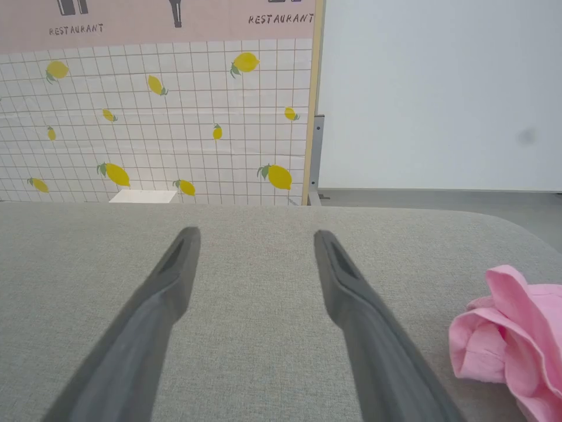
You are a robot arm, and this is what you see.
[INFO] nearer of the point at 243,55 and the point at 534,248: point at 534,248
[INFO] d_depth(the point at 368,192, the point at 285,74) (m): 0.383
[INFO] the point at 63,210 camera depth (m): 0.438
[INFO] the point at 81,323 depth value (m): 0.254
